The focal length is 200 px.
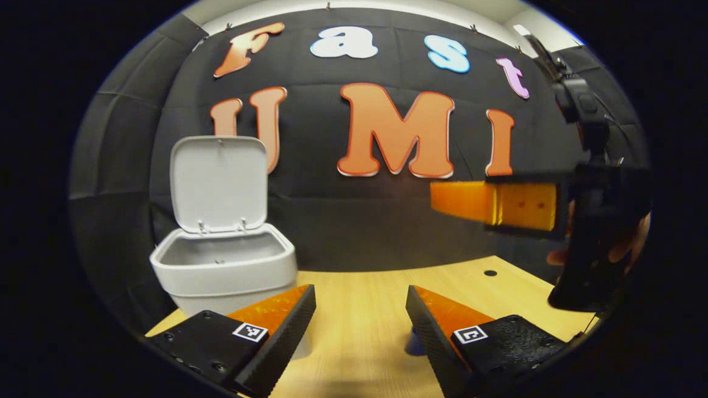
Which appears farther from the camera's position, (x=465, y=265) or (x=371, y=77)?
(x=465, y=265)

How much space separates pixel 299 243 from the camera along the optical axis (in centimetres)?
66.7

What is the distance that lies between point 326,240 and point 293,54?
83.8 cm

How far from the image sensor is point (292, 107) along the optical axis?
576mm

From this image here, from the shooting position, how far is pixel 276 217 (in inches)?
25.41

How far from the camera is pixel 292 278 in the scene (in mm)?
272

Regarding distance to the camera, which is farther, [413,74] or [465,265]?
[465,265]

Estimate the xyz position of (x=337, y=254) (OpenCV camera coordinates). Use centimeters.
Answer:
(-6.0, 23.0, 68.0)

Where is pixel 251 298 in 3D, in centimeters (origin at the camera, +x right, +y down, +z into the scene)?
(-15.0, 16.6, 22.3)

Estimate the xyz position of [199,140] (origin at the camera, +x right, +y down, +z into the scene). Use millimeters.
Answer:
(-323, -135, 295)

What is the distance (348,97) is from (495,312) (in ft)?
2.905

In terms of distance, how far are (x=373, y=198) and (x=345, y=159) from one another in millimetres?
173

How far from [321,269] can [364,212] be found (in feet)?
0.993

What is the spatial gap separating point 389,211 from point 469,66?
777 millimetres

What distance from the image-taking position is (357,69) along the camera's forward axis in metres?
0.559

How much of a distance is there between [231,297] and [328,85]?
708 millimetres

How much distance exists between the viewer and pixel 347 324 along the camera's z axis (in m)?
0.422

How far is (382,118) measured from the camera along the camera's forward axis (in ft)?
1.877

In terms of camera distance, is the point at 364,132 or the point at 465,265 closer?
the point at 364,132

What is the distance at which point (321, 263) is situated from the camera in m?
0.687

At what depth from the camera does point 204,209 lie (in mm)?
336
